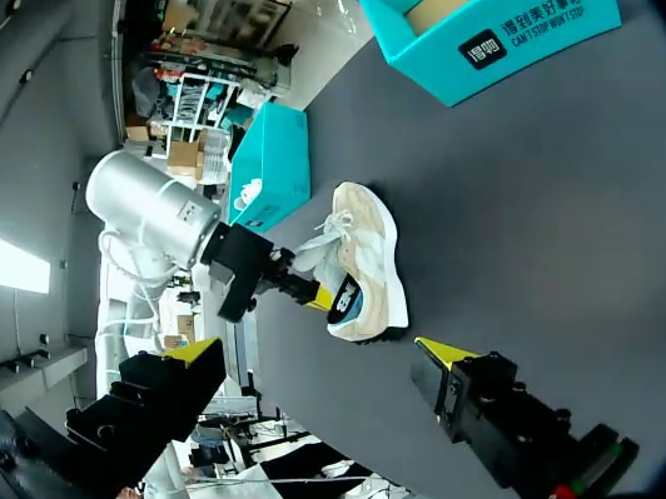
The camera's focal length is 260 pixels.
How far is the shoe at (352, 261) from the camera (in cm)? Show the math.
Actual span ≈ 15.8 cm
Endpoints: (297, 269), (393, 256)
Span in the image = √((393 - 297)² + (269 - 256)²) = 97 px
Depth = focal length × actual span / span in the image = 260 × 15.8 / 97 = 42.4 cm
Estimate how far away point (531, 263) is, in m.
0.23
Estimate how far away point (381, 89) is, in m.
0.47
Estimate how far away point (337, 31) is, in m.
2.05
